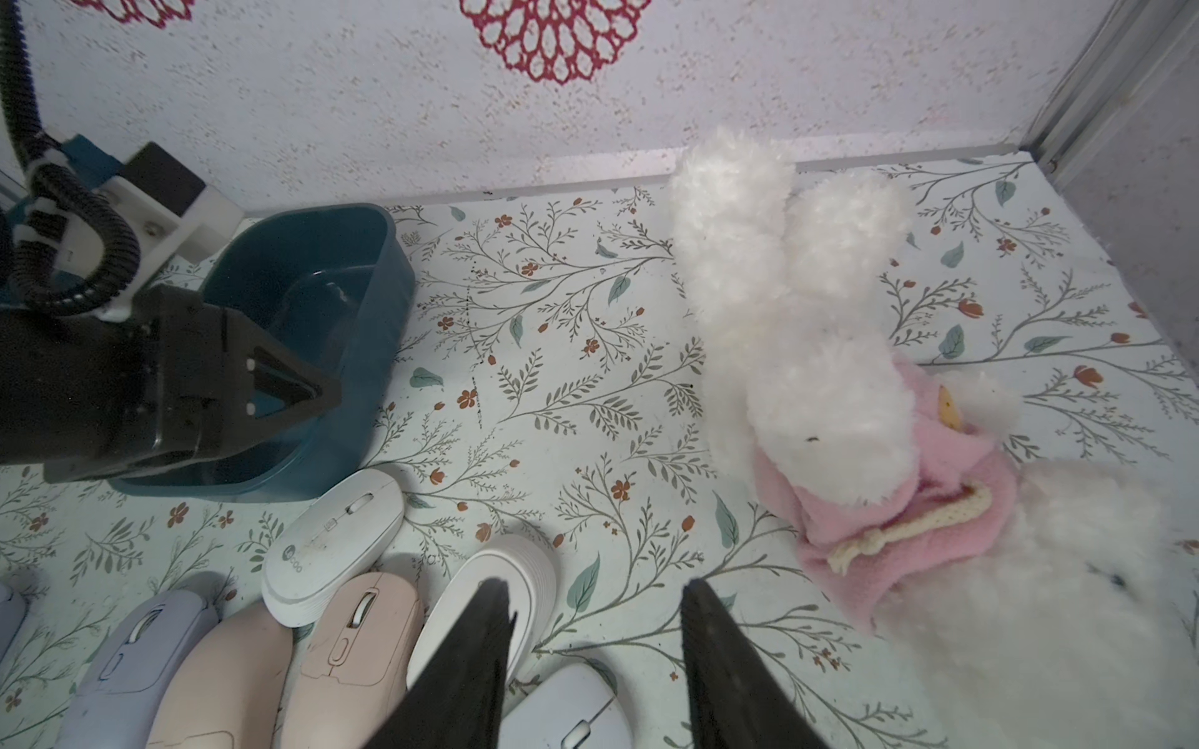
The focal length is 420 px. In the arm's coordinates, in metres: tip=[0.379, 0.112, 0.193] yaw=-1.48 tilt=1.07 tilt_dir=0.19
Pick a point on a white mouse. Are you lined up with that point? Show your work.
White mouse: at (526, 577)
Where the gripper would land, going straight down: (647, 647)
Offset right in the image ≈ -0.066 m
Offset up in the image ≈ 0.031 m
Image right, in the arm's axes = (cos(yaw), sin(yaw)) = (cos(-1.48), sin(-1.48)) = (0.091, -0.996)
Image up, in the arm's axes = (-sin(yaw), cos(yaw)) = (0.996, 0.091)
Move = offset right × image right + offset up × image up = -0.066 × (0.091, -0.996) + 0.031 × (0.996, 0.091) = (0.025, 0.069) m
New position = tip + move = (0.379, 0.112) + (0.025, 0.069) = (0.404, 0.181) m
Distance to move = √(0.025² + 0.069²) = 0.073 m
Lined up (within 0.02 m)? 0.073 ≥ 0.02, so no
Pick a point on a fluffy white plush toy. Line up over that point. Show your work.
Fluffy white plush toy: at (824, 389)
Where the gripper would land, going straight down: (647, 647)
Offset right in the image ≈ 0.070 m
Offset up in the image ≈ 0.059 m
Image right, in the arm's axes = (cos(yaw), sin(yaw)) = (cos(-1.48), sin(-1.48)) = (0.091, -0.996)
Image up, in the arm's axes = (-sin(yaw), cos(yaw)) = (0.996, 0.091)
Move = offset right × image right + offset up × image up = 0.070 × (0.091, -0.996) + 0.059 × (0.996, 0.091) = (0.065, -0.064) m
New position = tip + move = (0.379, 0.112) + (0.065, -0.064) = (0.444, 0.048) m
Distance to move = √(0.065² + (-0.064)²) = 0.091 m
Lined up to begin with (within 0.02 m)? 0.091 ≥ 0.02, so no
